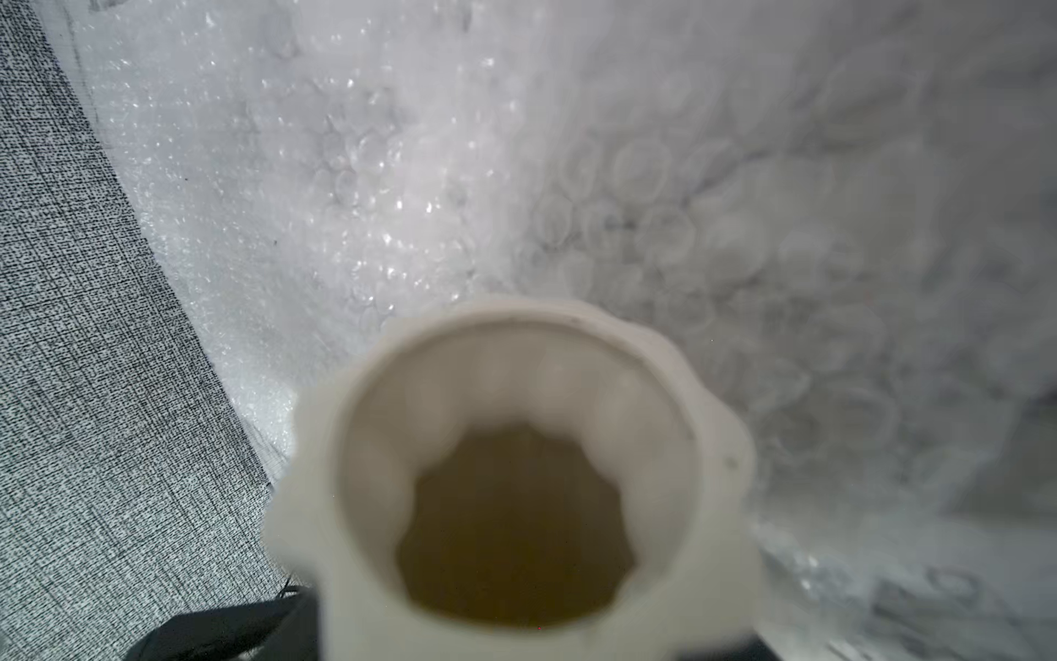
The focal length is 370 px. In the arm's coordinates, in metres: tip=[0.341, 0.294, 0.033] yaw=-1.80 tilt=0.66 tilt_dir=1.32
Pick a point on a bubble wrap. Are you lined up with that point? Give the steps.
Bubble wrap: at (772, 175)
Where the gripper would land if lowered vertically: (564, 474)
Offset right in the image ≈ 0.032 m
Offset up in the image ≈ 0.081 m
Image right, in the arm's axes = (cos(yaw), sin(yaw)) = (cos(-1.80), sin(-1.80)) = (-0.227, -0.974)
Image up, in the arm's axes = (-sin(yaw), cos(yaw)) = (0.974, -0.227)
Move = offset right × image right + offset up × image up = 0.032 × (-0.227, -0.974) + 0.081 × (0.974, -0.227) = (0.072, -0.050) m
Target = tip + move = (0.341, 0.294) + (0.072, -0.050) = (0.413, 0.244) m
Length of the move = √(0.072² + (-0.050)²) = 0.088 m
Lined up (within 0.02 m)? 0.088 ≥ 0.02, so no
